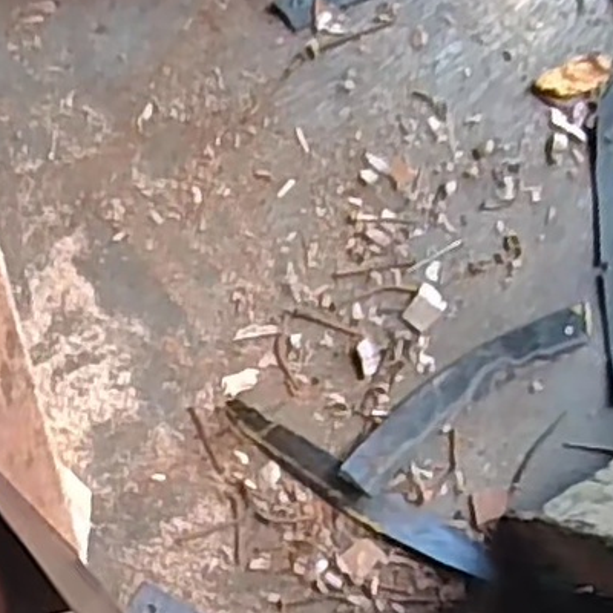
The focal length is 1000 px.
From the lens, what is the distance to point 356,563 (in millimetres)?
705

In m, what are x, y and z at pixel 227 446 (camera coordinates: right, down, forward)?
(-0.055, 0.098, 0.694)

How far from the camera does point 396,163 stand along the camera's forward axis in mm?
721

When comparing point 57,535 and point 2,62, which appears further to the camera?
point 2,62

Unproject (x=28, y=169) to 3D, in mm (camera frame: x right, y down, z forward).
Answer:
(-188, -93, 674)

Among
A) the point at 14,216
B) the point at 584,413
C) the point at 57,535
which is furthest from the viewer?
the point at 584,413

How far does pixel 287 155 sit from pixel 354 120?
2.08 inches

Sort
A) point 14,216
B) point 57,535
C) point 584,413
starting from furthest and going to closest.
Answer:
point 584,413, point 14,216, point 57,535

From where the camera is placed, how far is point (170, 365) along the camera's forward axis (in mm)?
687

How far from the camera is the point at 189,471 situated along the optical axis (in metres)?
0.689

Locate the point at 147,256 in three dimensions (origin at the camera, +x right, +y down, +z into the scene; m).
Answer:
(-0.109, -0.034, 0.686)

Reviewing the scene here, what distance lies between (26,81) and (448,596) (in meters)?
0.464

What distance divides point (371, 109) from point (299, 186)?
0.073 meters

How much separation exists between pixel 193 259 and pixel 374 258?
0.417ft

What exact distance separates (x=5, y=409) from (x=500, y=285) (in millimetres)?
418

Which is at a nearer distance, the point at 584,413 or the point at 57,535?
the point at 57,535

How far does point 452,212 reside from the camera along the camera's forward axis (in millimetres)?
729

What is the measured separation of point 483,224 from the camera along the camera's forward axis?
2.402 feet

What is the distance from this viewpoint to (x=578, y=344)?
73.6 centimetres

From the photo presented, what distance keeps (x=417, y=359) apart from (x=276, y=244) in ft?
0.421

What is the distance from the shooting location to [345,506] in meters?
0.703

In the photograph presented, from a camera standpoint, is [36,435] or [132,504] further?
[132,504]

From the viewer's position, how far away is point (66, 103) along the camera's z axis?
0.680 metres
